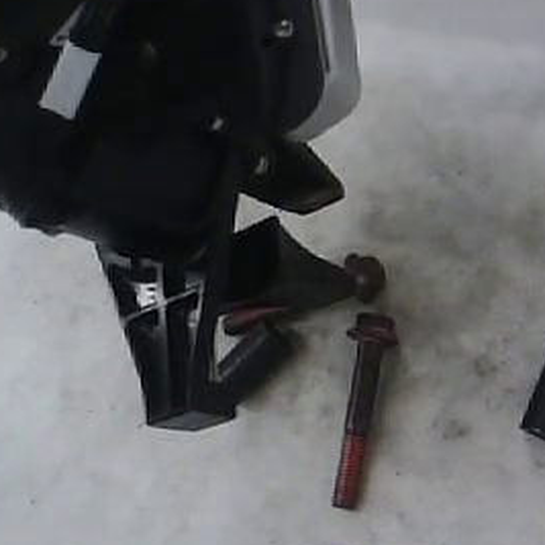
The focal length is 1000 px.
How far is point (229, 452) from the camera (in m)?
0.41
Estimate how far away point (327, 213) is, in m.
0.42
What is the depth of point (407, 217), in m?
0.40
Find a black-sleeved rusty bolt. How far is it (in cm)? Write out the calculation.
Pixel: (374, 333)
Edges: (357, 506), (375, 315)
Span in pixels = √((375 − 357)² + (506 − 315)²) = 192 px
Actual span ≈ 7.2 cm
Depth = focal length × actual span ÷ span in pixels = 1000 × 7.2 ÷ 192 = 37.5 cm
